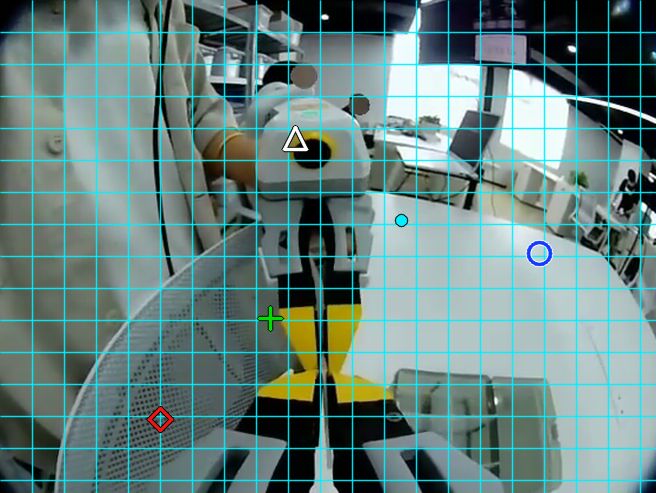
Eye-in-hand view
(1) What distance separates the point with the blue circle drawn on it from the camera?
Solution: About 53.6 centimetres
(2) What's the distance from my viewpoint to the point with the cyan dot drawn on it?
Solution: About 60.9 centimetres
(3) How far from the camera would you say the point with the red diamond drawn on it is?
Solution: About 12.0 centimetres
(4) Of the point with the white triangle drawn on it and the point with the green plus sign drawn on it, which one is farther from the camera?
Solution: The point with the green plus sign drawn on it
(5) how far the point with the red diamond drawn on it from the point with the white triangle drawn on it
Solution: About 21.9 centimetres
